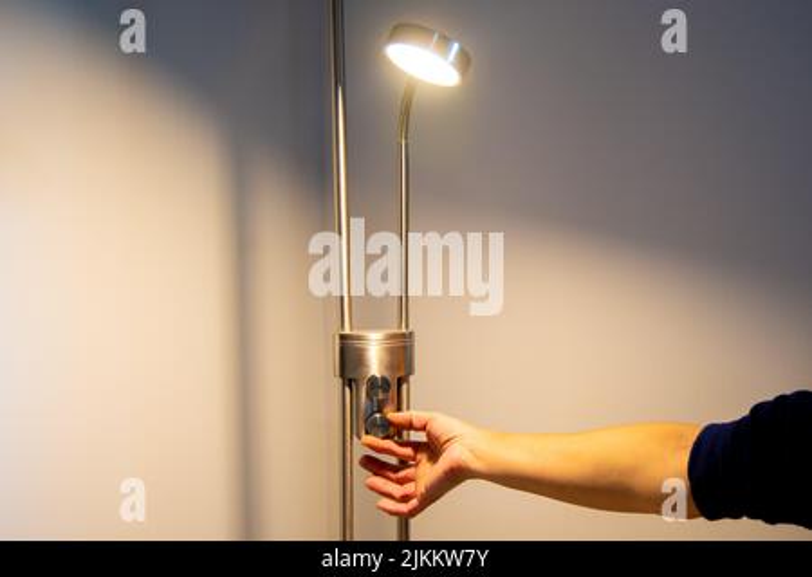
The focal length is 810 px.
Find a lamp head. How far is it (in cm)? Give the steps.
Pixel: (428, 54)
Edge pixels: (388, 38), (466, 71)
Span in pixels = √((466 − 388)² + (71 − 38)²) = 85 px
True span ≈ 9.7 cm
Distance = focal length × true span ÷ span in pixels = 810 × 9.7 ÷ 85 = 92.4 cm
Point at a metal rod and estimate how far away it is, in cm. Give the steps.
Pixel: (405, 201)
Edge pixels: (403, 329), (408, 80)
Span in pixels = √((408 − 403)² + (329 − 80)²) = 249 px
True span ≈ 32.9 cm
Distance = focal length × true span ÷ span in pixels = 810 × 32.9 ÷ 249 = 107.0 cm
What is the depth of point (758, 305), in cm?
123.1
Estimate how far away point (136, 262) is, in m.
1.030
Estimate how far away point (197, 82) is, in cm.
111.5
